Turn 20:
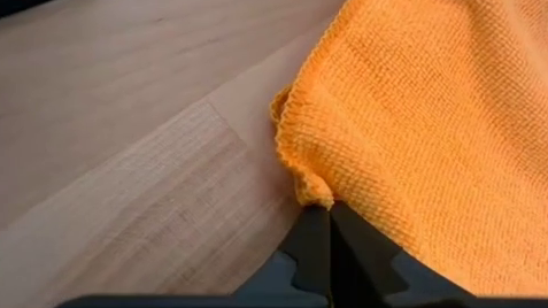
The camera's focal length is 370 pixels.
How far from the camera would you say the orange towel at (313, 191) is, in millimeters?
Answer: It's 100 mm away.
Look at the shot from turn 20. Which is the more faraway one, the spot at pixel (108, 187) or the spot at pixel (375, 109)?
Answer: The spot at pixel (375, 109) is the farther one.
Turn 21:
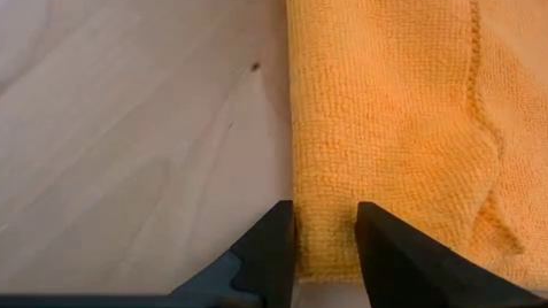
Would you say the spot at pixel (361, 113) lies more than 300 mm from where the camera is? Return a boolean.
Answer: false
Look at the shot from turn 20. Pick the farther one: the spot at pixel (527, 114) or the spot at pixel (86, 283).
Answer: The spot at pixel (527, 114).
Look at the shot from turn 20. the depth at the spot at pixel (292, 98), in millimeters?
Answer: Roughly 108 mm from the viewpoint.
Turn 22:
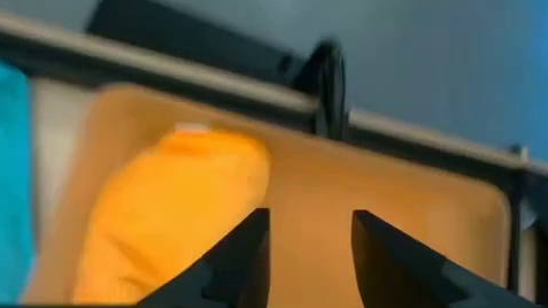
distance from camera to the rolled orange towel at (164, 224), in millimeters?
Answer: Its depth is about 234 mm.
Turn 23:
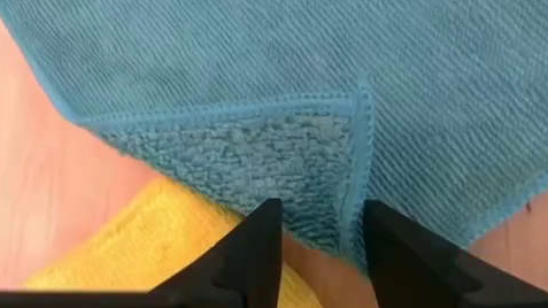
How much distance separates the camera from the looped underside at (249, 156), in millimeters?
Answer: Roughly 123 mm from the viewpoint.
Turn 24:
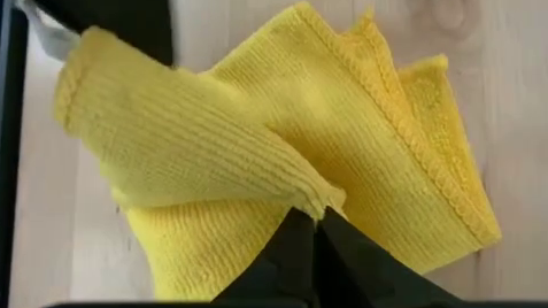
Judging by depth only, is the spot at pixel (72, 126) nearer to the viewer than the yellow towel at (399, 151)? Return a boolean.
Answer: true
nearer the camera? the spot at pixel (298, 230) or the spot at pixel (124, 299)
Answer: The spot at pixel (298, 230), I think.
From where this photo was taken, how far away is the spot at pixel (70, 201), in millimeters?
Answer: Close to 193 mm.
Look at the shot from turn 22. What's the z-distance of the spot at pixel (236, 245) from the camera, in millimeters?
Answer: Close to 78 mm.
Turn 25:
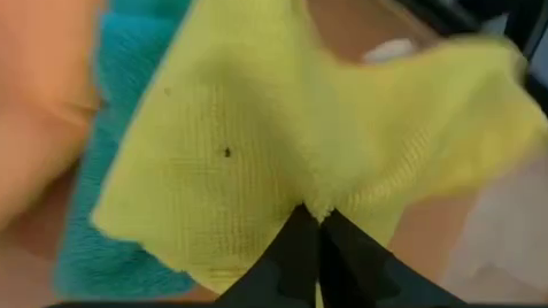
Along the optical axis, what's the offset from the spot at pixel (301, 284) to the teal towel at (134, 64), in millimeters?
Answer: 68 mm, approximately.
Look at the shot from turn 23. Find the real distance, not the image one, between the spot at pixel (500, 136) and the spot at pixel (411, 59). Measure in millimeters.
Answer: Somewhere around 34 mm.
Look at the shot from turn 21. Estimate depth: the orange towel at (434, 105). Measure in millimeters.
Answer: Roughly 149 mm from the viewpoint.
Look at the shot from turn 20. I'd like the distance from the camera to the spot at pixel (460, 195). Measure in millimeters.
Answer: About 125 mm.
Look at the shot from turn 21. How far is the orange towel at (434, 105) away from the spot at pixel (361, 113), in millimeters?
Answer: The distance is about 40 mm.
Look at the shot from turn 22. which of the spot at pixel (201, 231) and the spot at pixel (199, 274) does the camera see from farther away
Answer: It's the spot at pixel (201, 231).
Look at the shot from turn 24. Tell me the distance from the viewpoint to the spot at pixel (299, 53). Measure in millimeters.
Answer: 135 mm from the camera.
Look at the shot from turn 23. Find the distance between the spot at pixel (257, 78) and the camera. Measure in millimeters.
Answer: It's roughly 127 mm from the lens.
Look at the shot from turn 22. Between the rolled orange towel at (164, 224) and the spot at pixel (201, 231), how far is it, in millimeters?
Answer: They're about 23 mm apart.
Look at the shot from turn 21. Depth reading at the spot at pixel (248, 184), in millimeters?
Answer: About 109 mm from the camera.
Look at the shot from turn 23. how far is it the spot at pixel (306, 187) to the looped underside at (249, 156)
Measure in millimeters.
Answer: My estimate is 21 mm.
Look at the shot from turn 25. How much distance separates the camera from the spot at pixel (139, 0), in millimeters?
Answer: Its depth is about 131 mm.
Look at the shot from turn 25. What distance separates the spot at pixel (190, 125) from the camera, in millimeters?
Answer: Around 108 mm.
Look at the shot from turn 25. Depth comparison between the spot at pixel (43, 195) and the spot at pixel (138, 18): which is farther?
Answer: The spot at pixel (43, 195), I'd say.
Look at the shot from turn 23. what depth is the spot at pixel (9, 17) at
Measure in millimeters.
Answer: Estimated at 158 mm.
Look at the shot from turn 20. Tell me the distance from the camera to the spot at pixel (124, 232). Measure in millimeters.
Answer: Looks like 86 mm.
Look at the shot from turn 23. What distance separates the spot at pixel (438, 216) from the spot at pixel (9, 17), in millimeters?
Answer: Looks like 181 mm.
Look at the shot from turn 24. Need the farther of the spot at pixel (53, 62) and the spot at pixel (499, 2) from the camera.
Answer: The more distant is the spot at pixel (53, 62).
